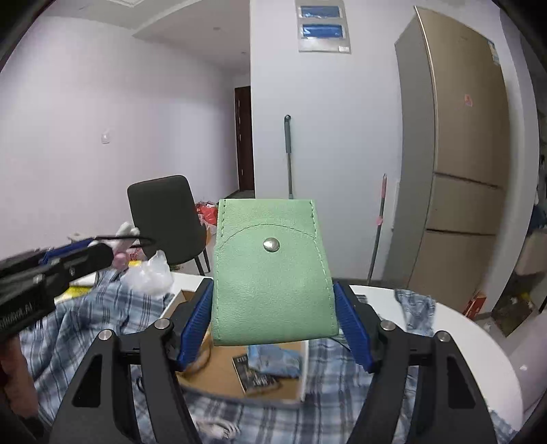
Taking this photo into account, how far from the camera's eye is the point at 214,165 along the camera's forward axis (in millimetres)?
3195

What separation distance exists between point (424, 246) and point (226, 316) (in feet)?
3.253

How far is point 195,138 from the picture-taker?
8.556 feet

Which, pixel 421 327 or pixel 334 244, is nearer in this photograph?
pixel 421 327

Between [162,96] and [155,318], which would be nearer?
[155,318]

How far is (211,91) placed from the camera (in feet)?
8.919

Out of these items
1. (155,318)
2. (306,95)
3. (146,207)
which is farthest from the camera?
(306,95)

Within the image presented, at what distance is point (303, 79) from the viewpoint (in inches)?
40.82

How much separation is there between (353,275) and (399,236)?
0.490m

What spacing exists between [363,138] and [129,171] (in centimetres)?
198.3

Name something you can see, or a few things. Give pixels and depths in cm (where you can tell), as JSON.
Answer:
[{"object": "dark booklet", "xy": [255, 376], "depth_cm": 23.3}, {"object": "green snap-button pouch", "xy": [271, 269], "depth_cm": 11.7}, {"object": "white round table", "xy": [478, 328]}, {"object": "blue plaid cloth", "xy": [84, 328]}, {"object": "open cardboard box", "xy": [222, 372], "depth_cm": 25.5}]

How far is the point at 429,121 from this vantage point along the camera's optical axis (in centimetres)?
62.3

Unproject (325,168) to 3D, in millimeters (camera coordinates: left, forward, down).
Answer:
(-324, 1229, -366)

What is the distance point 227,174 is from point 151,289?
352.7 centimetres

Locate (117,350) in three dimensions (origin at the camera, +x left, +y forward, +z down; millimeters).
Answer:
(60, 54, 48)

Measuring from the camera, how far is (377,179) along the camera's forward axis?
1169 millimetres

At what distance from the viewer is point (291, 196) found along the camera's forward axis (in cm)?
133.5

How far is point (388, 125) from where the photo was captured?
3.345 ft
